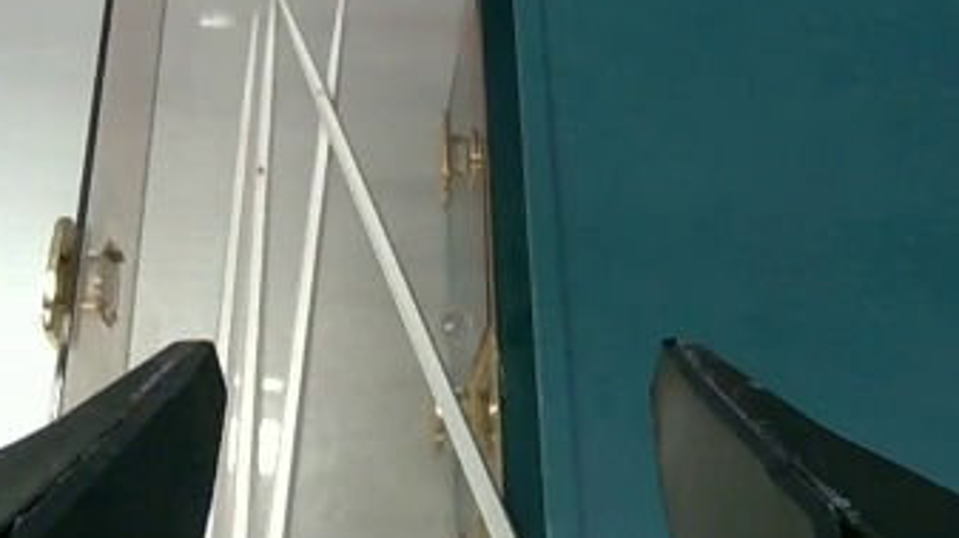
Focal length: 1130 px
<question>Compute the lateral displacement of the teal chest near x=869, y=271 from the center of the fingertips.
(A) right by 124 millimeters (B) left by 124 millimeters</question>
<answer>(A) right by 124 millimeters</answer>
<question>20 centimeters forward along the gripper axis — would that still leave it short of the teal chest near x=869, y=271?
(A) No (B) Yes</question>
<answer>(A) No</answer>
